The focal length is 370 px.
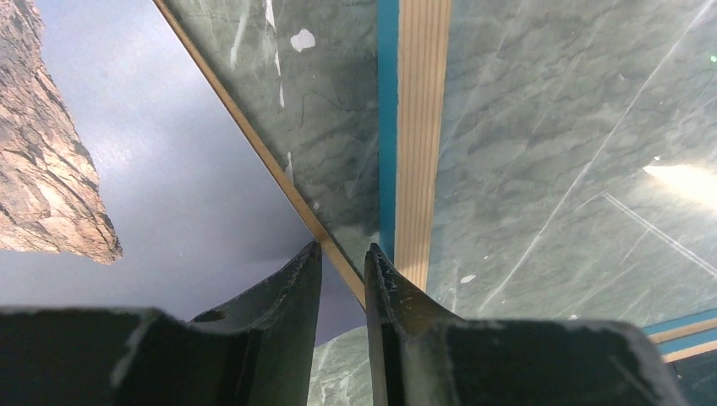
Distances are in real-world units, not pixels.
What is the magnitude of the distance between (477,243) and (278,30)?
0.131 meters

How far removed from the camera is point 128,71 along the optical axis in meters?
0.101

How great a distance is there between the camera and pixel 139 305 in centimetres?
14.6

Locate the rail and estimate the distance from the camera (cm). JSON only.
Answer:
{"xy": [420, 127], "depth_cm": 13.0}

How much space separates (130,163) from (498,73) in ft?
0.425

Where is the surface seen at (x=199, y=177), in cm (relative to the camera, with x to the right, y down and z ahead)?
(-5.3, -0.9, 12.3)

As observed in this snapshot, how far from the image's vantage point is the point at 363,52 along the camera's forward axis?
0.118m

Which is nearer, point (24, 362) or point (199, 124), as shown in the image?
point (24, 362)

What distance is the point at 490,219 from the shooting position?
17.3 cm

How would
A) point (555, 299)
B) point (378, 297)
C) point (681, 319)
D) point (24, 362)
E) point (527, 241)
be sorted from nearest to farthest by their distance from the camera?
point (24, 362) → point (378, 297) → point (527, 241) → point (555, 299) → point (681, 319)

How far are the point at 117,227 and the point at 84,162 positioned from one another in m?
0.025

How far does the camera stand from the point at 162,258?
0.137m

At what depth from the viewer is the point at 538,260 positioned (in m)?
0.200

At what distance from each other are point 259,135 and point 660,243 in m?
0.241

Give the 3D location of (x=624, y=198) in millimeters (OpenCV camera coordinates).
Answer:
(139, -4, 188)

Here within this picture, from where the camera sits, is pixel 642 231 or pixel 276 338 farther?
pixel 642 231

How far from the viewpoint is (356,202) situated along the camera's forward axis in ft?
0.492

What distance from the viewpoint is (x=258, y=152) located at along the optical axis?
4.89 inches
